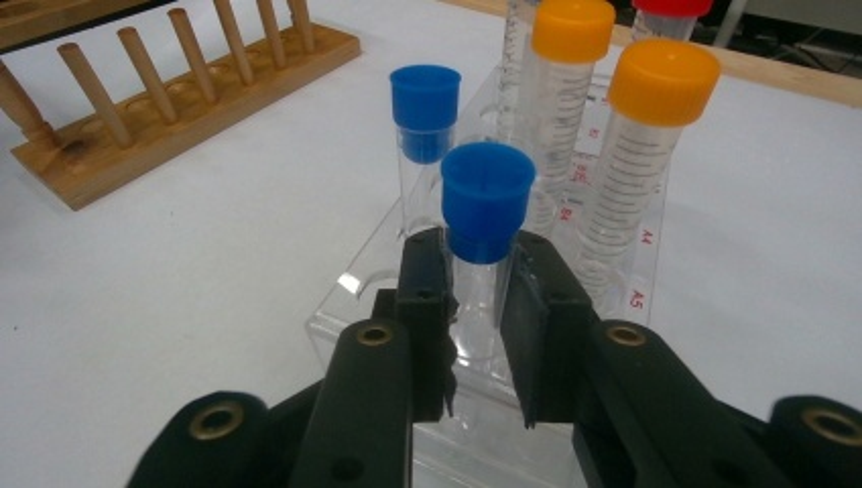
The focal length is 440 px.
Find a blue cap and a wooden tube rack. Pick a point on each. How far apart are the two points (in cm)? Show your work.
Blue cap: pixel (488, 171), depth ≈ 6.7 cm
Wooden tube rack: pixel (84, 161), depth ≈ 25.7 cm
Gap in the image plane ≈ 21.5 cm
Depth gap = 25.7 - 6.7 = 19.0 cm
Distance = sqrt(gap in the image plane^2 + depth gap^2) = sqrt(21.5^2 + 19.0^2) = 28.7 cm
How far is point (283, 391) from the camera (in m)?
0.174
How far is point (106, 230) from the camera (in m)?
0.239
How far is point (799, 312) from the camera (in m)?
0.191
